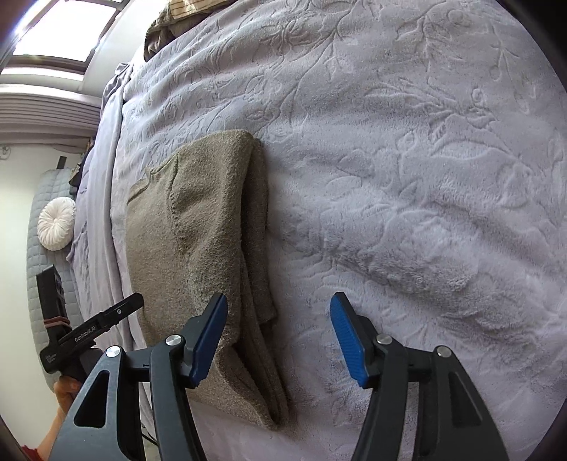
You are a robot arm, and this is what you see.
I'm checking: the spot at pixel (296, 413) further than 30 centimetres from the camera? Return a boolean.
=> false
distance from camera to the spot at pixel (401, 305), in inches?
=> 3.9
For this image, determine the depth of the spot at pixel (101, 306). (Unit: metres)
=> 0.477
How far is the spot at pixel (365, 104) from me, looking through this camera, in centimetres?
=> 11.1
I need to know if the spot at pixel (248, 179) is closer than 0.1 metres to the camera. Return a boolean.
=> false
